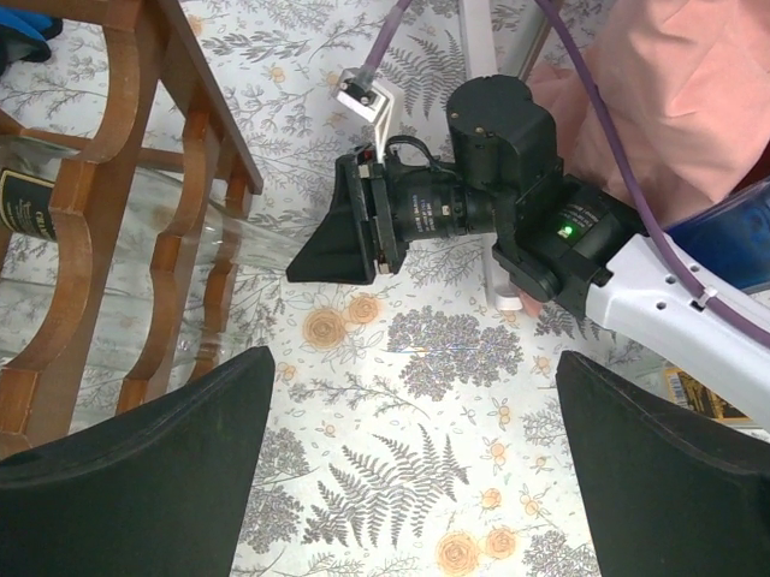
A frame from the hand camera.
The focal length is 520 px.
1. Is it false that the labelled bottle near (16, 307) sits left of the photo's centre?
No.
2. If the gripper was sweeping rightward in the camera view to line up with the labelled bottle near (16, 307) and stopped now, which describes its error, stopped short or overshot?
Overshot.
